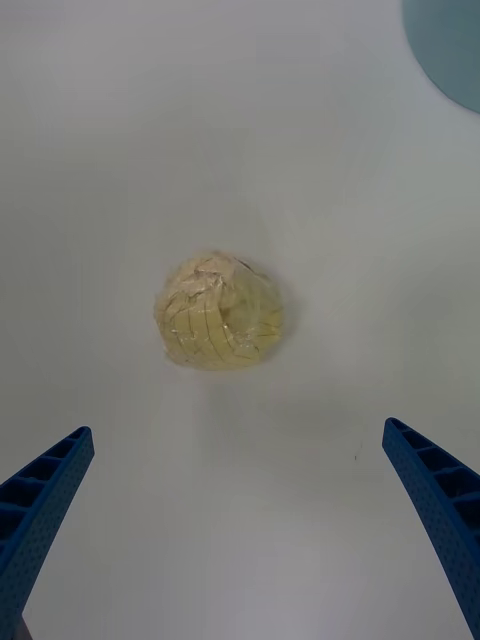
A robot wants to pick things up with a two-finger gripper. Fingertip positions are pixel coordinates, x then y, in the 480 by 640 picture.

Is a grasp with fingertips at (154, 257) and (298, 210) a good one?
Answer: No

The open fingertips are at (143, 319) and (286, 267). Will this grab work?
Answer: Yes

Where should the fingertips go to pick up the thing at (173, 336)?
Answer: [[193, 389], [244, 244]]

